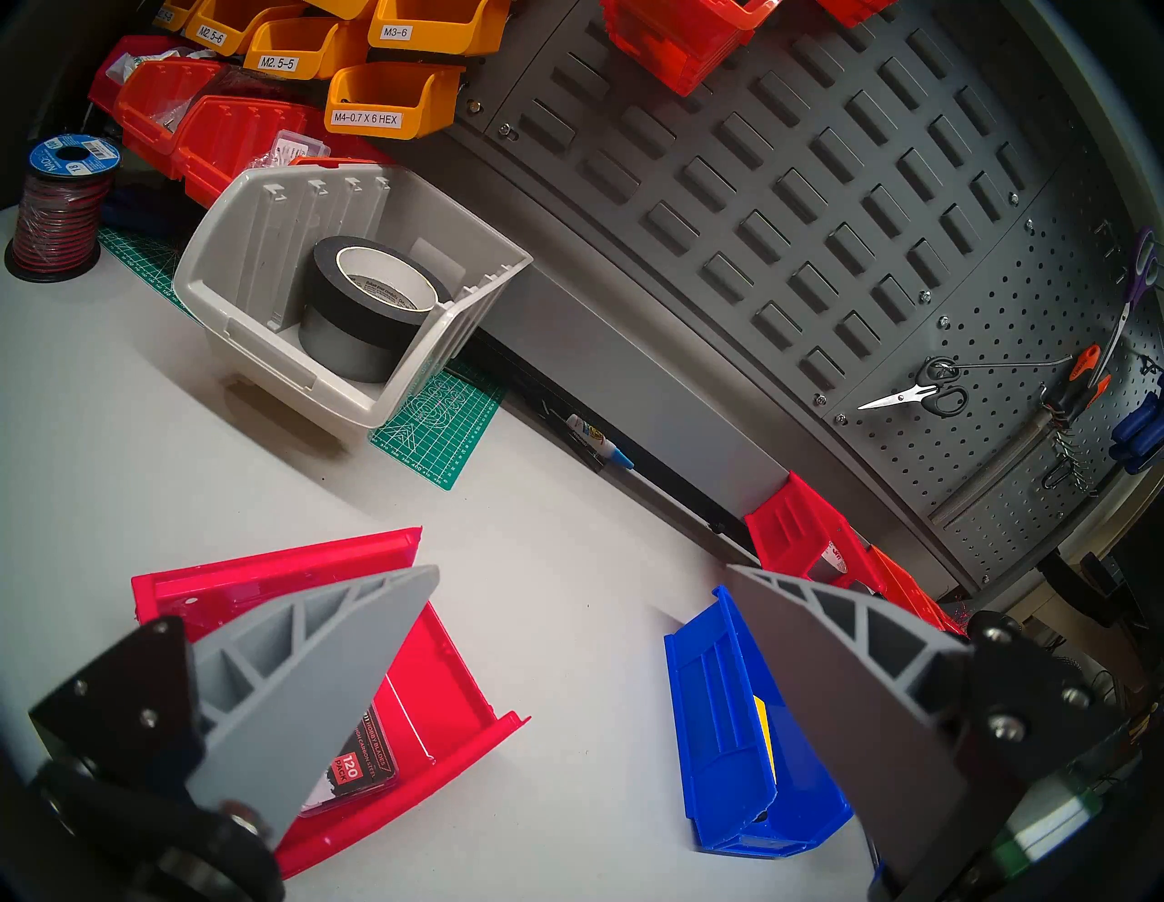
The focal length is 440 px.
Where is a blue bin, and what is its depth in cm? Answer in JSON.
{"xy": [745, 812], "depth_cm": 24.2}
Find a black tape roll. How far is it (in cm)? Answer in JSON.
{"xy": [369, 318], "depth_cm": 28.2}
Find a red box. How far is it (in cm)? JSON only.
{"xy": [438, 721], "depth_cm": 21.8}
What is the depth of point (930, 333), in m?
0.425
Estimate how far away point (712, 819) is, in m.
0.259
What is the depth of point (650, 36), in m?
0.285
